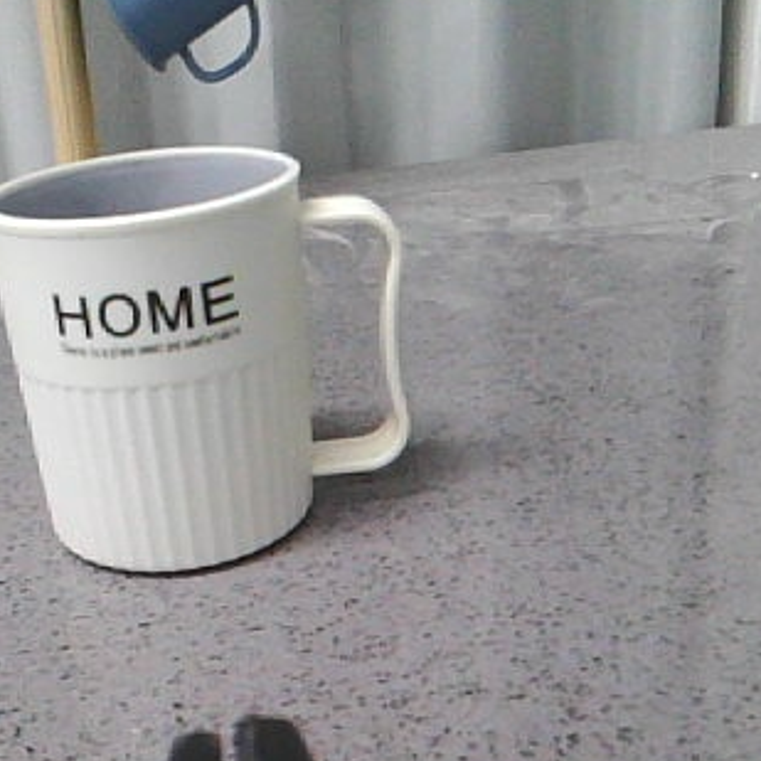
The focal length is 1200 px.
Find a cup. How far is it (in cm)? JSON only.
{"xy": [173, 355], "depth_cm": 28.3}
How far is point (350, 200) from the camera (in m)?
0.30
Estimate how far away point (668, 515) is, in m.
0.31
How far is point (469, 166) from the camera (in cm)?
71.8
